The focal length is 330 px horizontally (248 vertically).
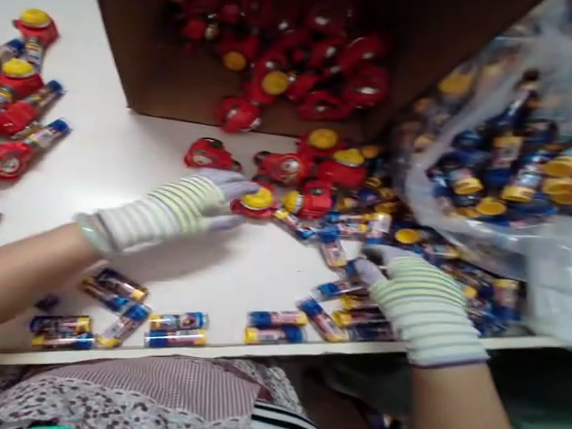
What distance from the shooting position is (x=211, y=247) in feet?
1.398

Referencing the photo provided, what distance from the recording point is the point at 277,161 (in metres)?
0.470

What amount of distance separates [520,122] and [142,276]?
48.5 cm

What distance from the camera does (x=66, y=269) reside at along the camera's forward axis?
240mm

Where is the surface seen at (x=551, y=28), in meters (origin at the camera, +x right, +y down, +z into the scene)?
(0.231, -0.229, 0.394)

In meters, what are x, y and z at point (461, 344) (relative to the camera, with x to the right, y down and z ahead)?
(0.139, 0.146, 0.332)

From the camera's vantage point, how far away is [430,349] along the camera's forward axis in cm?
32.4

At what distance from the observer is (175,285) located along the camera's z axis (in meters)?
0.402

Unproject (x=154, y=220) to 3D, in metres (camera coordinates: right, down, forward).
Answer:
(-0.124, 0.007, 0.289)

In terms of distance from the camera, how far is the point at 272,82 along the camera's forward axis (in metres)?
0.478

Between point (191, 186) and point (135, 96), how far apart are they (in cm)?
25.0

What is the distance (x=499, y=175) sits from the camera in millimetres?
448

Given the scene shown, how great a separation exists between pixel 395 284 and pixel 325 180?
20.0cm

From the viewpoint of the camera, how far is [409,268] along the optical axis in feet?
1.208

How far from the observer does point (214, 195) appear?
313 mm
